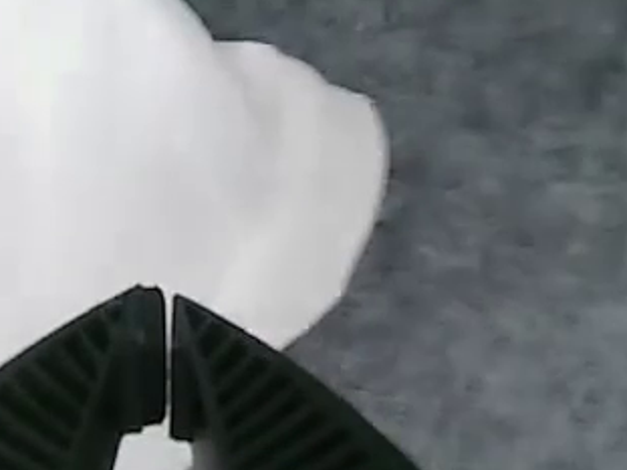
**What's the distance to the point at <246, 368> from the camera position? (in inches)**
Its depth is about 4.6 inches.

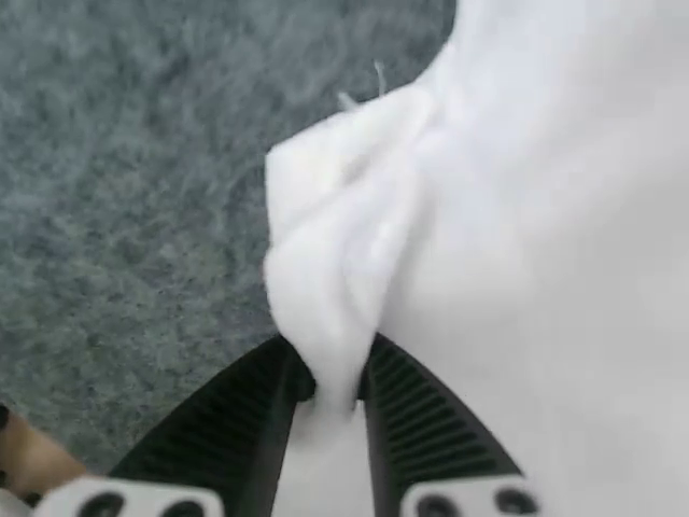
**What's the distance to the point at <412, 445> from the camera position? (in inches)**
Its depth is about 3.5 inches.

